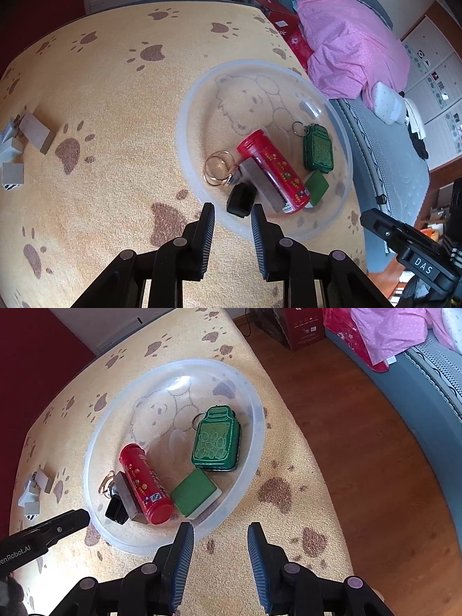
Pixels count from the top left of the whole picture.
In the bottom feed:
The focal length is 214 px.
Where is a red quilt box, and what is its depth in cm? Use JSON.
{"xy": [293, 309], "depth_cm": 87.3}
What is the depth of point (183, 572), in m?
0.085
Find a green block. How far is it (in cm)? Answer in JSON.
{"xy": [195, 492], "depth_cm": 18.5}
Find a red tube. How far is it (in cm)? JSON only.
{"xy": [144, 485], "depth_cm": 18.9}
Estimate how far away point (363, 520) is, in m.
0.705
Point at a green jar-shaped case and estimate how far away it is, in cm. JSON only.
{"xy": [217, 440], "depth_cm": 19.4}
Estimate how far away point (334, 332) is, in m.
0.917
